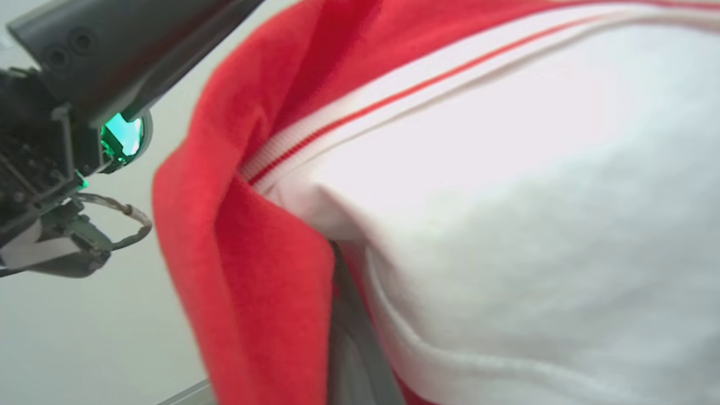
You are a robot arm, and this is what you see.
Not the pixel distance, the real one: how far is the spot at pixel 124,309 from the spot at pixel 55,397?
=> 19.9 centimeters
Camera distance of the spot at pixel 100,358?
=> 61.6 centimeters
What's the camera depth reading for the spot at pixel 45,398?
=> 57.6 centimeters
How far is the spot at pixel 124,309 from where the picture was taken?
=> 62.0 centimeters
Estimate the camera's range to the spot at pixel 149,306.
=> 63.8 centimeters
